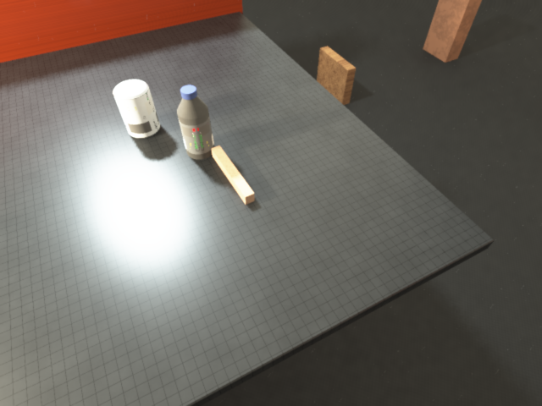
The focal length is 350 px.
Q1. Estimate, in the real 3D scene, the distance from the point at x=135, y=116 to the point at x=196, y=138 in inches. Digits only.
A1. 6.1

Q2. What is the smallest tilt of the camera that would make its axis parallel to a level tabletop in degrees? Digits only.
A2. 50

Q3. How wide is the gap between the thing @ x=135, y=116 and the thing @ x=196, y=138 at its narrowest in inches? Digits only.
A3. 3.7

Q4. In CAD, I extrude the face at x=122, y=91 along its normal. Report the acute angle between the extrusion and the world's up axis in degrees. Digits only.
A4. 1

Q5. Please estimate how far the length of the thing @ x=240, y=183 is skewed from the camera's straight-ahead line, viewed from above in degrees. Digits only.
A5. 29

